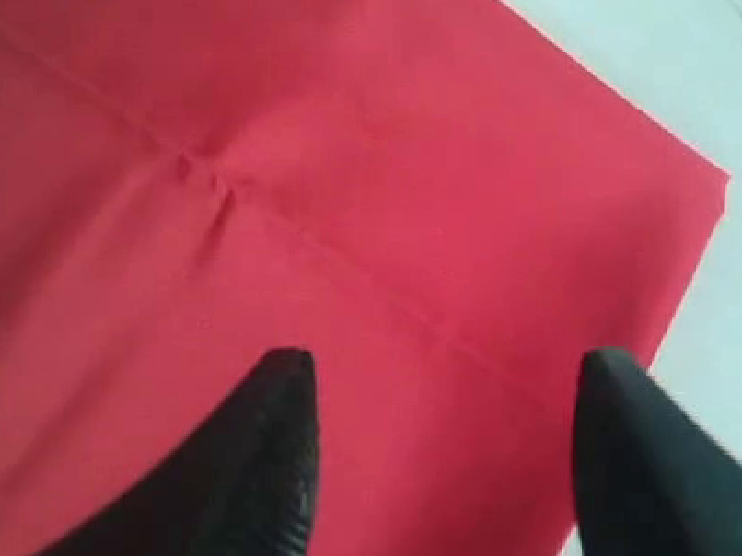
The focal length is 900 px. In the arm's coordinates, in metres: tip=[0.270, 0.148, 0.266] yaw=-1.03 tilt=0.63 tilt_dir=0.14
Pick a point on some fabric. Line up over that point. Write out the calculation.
Fabric: at (192, 120)
Going straight down, the gripper lands at: (252, 376)
Gap right in the picture ≈ -0.032 m
Gap up in the picture ≈ 0.108 m
Picture right, in the arm's axes = (cos(yaw), sin(yaw)) = (cos(-1.03), sin(-1.03)) = (0.515, -0.857)
Picture up, in the arm's axes = (-sin(yaw), cos(yaw)) = (0.857, 0.515)
Move = gap right * picture right + gap up * picture up = -0.032 * (0.515, -0.857) + 0.108 * (0.857, 0.515) = (0.076, 0.083) m
Goal = tip + move = (0.270, 0.148) + (0.076, 0.083) = (0.346, 0.231) m
Length of the move = sqrt(0.076^2 + 0.083^2) = 0.113 m
Lined up already (within 0.02 m)? 0.113 >= 0.02, so no
